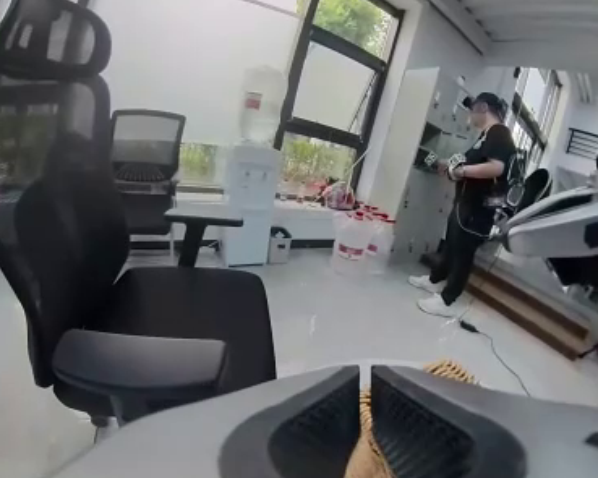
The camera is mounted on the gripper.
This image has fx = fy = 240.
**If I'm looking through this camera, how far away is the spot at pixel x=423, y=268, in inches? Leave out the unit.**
93.9

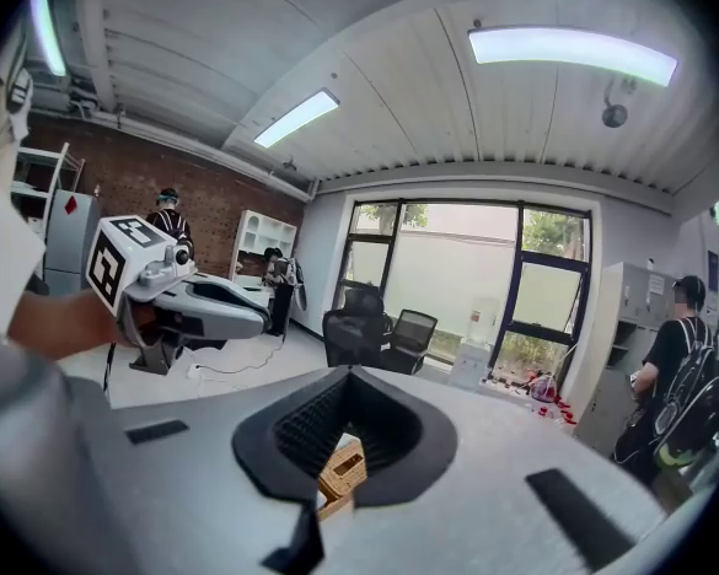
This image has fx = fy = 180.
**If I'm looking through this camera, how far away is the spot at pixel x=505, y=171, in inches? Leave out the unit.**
63.2

